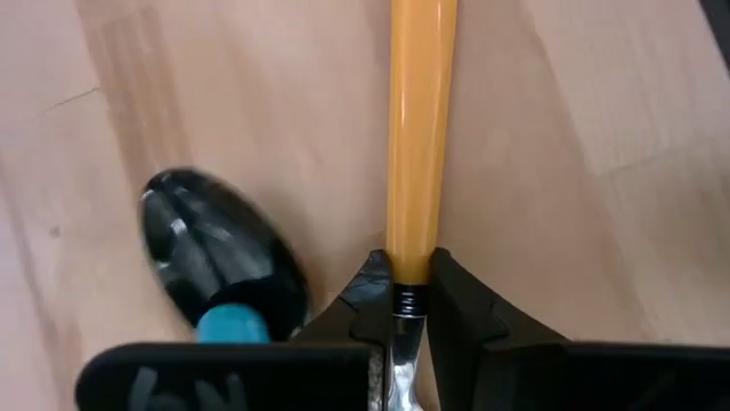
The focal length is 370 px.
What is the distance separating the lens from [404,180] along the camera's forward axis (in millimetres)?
102

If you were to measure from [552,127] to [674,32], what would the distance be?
42 millimetres

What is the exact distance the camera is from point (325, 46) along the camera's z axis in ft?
0.378

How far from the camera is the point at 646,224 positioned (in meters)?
0.102

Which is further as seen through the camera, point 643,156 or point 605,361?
point 643,156

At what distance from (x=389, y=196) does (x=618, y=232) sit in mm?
65

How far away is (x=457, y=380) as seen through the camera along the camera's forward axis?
0.074m

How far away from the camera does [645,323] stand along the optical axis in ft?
0.330

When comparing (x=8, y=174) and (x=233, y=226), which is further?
(x=8, y=174)

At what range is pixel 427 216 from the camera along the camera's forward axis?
101 millimetres

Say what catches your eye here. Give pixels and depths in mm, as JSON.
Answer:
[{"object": "orange-handled spoon", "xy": [421, 137], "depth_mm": 101}, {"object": "teal handle", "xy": [233, 324], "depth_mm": 99}]

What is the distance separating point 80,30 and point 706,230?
20.6 cm

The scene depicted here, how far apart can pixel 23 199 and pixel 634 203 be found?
0.195m

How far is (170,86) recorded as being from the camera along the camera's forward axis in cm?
12.1

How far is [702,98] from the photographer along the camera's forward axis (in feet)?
0.333

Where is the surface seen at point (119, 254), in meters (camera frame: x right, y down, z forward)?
(-0.082, 0.015, 0.121)

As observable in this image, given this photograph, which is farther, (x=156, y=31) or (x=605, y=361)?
(x=156, y=31)

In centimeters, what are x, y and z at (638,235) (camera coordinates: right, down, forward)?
(7.5, 0.8, 10.2)
